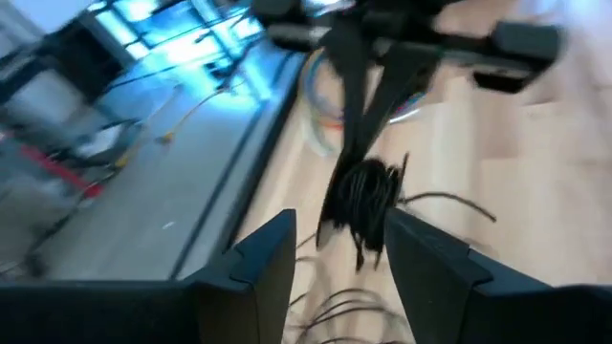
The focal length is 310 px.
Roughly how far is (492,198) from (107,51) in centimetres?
426.8

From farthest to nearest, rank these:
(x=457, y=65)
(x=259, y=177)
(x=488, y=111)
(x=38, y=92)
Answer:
(x=38, y=92), (x=259, y=177), (x=488, y=111), (x=457, y=65)

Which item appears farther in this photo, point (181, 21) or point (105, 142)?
point (181, 21)

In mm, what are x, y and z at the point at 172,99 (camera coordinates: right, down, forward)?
(-1450, -801, 3281)

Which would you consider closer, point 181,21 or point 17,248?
point 17,248

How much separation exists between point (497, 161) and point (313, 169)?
24.4 cm

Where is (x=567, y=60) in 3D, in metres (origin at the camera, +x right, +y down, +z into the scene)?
(0.332, -0.147, 0.393)

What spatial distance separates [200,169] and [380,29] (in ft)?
7.10

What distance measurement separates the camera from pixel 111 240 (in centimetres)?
214.4

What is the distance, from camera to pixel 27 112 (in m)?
2.70

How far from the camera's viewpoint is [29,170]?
99.69 inches

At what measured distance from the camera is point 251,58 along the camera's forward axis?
3.04 m

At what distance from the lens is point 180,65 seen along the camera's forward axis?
3.62 metres

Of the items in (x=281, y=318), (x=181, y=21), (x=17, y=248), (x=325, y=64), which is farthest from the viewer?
(x=181, y=21)

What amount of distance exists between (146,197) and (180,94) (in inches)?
56.60

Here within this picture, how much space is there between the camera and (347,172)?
0.596 ft

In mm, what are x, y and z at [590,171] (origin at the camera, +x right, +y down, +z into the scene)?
(279, -3, 303)

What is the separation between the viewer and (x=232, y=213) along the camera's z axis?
469 mm

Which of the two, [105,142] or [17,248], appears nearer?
[17,248]

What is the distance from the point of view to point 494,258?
0.965 ft

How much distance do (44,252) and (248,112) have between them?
199.0cm

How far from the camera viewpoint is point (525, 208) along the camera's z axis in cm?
30.9

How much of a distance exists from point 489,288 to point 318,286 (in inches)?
12.58
